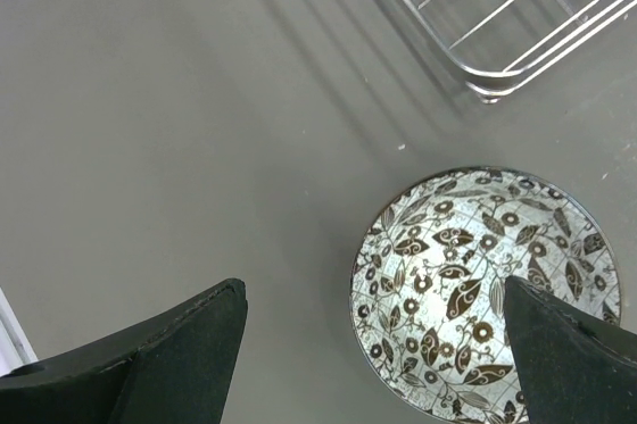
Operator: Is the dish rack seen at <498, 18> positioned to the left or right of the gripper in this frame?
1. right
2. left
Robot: 1
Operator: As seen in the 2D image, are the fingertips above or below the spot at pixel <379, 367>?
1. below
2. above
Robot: 2
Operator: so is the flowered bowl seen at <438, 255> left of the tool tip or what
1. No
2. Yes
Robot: 1
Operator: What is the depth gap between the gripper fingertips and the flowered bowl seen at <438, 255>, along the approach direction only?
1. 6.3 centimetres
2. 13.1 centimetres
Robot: 1
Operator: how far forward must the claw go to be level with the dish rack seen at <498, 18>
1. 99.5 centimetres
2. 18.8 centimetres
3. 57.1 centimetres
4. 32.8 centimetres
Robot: 2
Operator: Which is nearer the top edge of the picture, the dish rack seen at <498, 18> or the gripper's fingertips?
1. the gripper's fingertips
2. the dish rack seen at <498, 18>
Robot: 2
